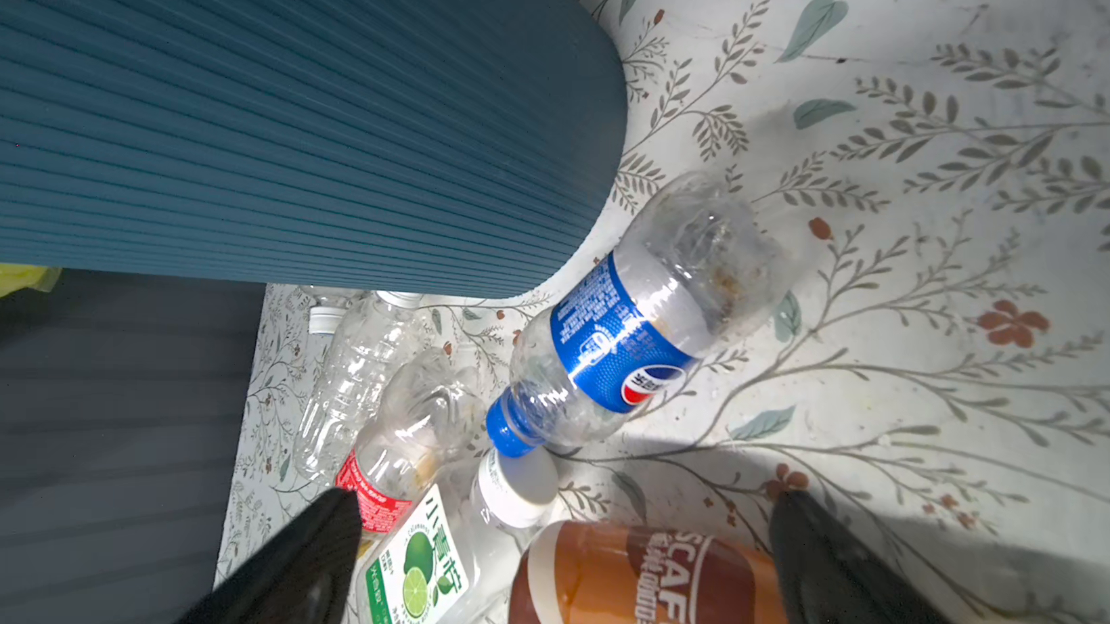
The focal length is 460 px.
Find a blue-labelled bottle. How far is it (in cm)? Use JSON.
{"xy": [691, 282], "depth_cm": 16.4}
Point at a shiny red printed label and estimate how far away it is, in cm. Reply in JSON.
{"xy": [380, 510], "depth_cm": 27.5}
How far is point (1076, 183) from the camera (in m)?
0.140
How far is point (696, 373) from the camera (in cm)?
21.0
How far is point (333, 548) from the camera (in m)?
0.084
